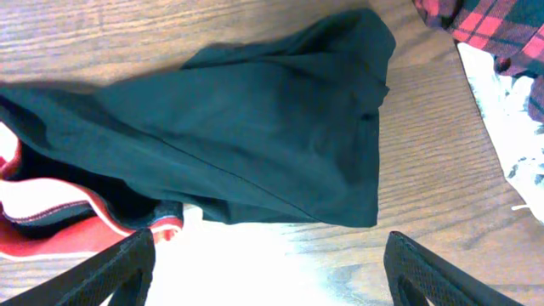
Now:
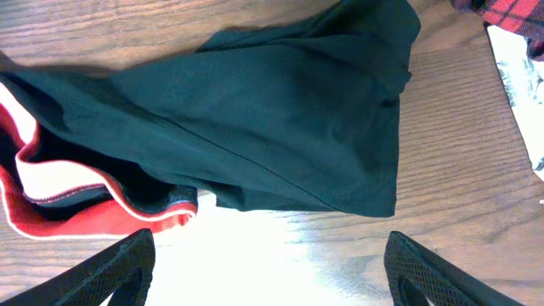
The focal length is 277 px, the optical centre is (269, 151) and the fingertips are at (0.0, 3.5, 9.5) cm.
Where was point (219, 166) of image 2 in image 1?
[205, 181]
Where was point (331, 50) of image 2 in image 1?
[312, 67]
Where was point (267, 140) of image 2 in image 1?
[252, 155]
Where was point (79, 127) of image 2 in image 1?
[63, 144]
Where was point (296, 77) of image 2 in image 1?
[279, 94]
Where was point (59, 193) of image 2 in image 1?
[41, 211]
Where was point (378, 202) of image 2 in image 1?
[361, 213]
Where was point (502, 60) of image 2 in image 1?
[472, 75]
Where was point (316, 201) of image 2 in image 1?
[301, 214]
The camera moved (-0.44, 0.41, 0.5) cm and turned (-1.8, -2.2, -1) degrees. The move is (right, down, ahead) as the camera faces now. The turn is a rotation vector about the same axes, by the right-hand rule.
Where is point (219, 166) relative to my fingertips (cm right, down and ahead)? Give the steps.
Match in image 1: (205, 181)
Lens distortion: small
Without the rotation = (205, 181) rotated by (1.8, 2.2, 1) degrees = (216, 171)
Disparity in y = 171 - 166 = 5 px, too small to triangulate
Depth ≈ 23.7 cm
Right of the camera = (x - centre x) · depth / focal length = (219 - 269) · 23.7 / 277 = -4.3 cm
Down from the camera = (y - centre y) · depth / focal length = (166 - 151) · 23.7 / 277 = 1.3 cm
Offset = (right, down, depth) - fingertips = (-4.3, 1.3, 23.7) - (0.0, 3.5, 9.5) = (-4.3, -2.2, 14.2) cm
Is that point where the fingertips would close? no
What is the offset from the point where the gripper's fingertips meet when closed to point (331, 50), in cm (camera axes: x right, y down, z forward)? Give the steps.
Match in image 1: (312, 67)
Lens distortion: small
Without the rotation = (312, 67) rotated by (1.8, 2.2, 1) degrees = (325, 58)
Disparity in y = 58 - 50 = 8 px, too small to triangulate
Depth ≈ 23.3 cm
Right of the camera = (x - centre x) · depth / focal length = (331 - 269) · 23.3 / 277 = 5.2 cm
Down from the camera = (y - centre y) · depth / focal length = (50 - 151) · 23.3 / 277 = -8.5 cm
Offset = (right, down, depth) - fingertips = (5.2, -8.5, 23.3) - (0.0, 3.5, 9.5) = (5.2, -12.0, 13.8) cm
Is that point where the fingertips would close? no
